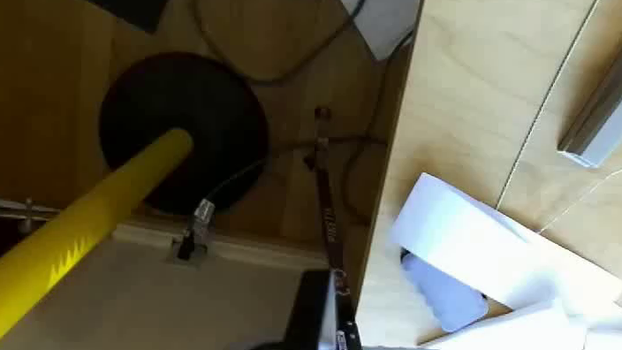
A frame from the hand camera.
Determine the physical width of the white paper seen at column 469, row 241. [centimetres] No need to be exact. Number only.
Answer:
8
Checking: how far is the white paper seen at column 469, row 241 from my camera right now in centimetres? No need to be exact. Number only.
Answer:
67
